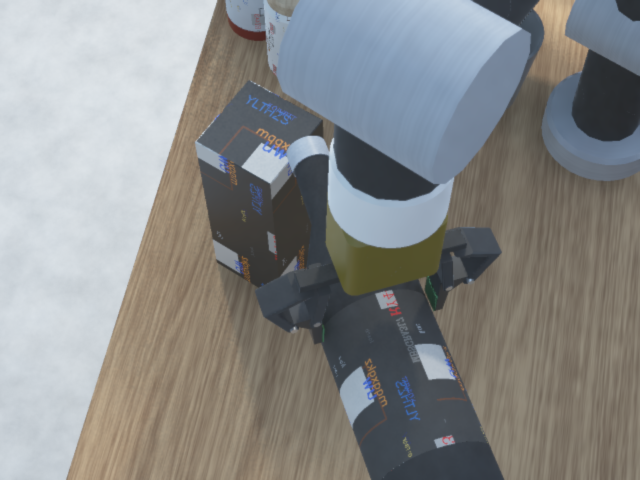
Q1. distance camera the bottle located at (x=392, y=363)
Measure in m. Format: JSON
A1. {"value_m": 0.720}

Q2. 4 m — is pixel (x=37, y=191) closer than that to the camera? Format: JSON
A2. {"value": true}

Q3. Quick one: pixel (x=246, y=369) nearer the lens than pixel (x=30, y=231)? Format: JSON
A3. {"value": true}

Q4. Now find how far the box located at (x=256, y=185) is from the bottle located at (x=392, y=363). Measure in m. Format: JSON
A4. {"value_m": 0.221}

